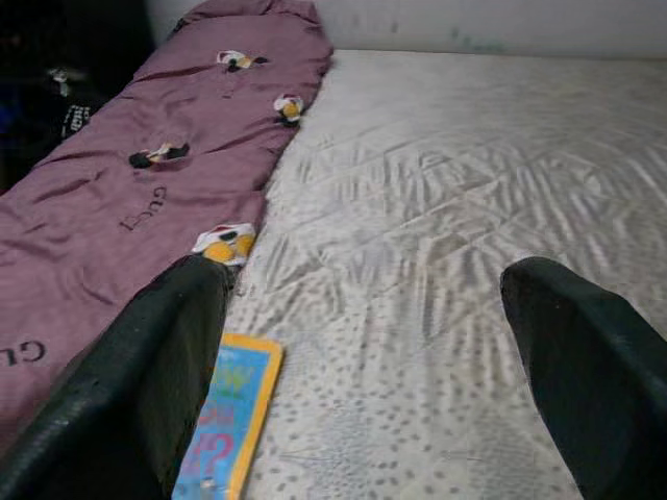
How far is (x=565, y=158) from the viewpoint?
0.799m

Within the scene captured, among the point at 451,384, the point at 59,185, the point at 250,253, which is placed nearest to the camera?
the point at 451,384

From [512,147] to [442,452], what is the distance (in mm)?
634

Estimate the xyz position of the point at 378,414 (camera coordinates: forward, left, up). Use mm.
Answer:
(419, -44, -164)

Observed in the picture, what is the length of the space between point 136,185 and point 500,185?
0.608 metres

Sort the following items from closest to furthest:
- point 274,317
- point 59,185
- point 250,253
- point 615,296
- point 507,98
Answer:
point 615,296 → point 274,317 → point 250,253 → point 59,185 → point 507,98

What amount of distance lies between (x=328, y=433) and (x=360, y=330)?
126 mm

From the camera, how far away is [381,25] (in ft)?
4.118

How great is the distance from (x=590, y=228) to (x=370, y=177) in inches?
13.93

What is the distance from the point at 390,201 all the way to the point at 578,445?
0.632 metres

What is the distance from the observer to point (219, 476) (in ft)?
1.224

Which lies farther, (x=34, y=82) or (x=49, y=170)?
(x=34, y=82)

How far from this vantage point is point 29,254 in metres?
0.568

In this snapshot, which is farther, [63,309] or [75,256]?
[75,256]

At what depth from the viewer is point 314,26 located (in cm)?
119.7

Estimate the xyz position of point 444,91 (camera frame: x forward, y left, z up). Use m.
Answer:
(1.039, -0.270, 0.384)

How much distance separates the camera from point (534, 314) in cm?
8.9

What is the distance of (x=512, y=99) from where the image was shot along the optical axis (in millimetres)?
1001

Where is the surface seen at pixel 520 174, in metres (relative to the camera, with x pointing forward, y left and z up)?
(0.756, -0.332, 0.131)

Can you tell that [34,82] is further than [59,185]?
Yes

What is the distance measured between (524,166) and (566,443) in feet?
2.570

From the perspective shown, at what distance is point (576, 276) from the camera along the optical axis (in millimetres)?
85

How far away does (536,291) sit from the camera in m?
0.088
